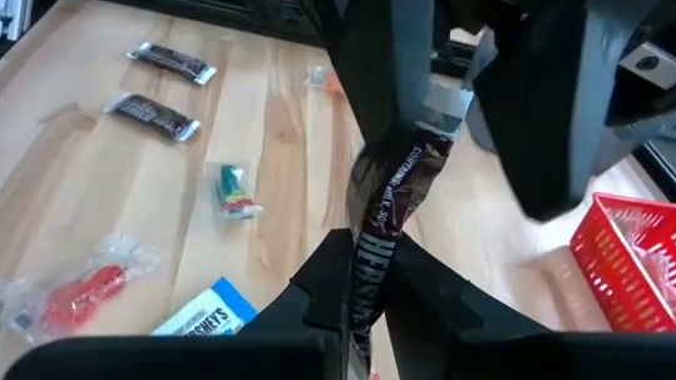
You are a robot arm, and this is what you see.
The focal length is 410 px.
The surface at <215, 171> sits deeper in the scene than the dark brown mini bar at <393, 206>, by 25 centimetres.
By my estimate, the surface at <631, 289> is 31 centimetres from the camera.
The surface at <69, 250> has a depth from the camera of 25 centimetres.
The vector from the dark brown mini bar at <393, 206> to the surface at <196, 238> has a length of 23 centimetres.
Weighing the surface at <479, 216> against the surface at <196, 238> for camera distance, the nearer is the surface at <196, 238>.
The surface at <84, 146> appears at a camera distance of 31 centimetres.
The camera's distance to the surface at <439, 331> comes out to 7 centimetres.
